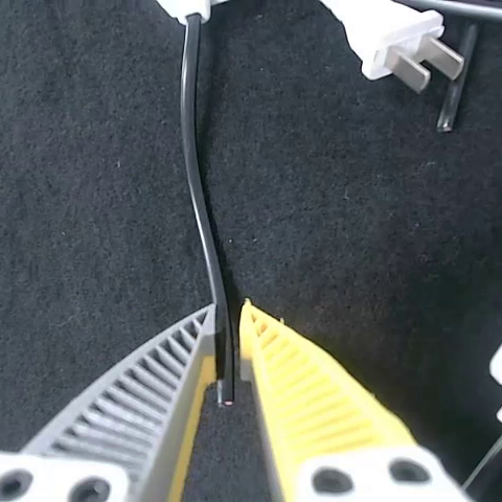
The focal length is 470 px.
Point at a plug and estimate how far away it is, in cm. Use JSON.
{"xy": [393, 37], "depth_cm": 10.4}
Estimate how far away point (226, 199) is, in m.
0.127
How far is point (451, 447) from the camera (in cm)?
10.0
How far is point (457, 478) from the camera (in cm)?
9.8
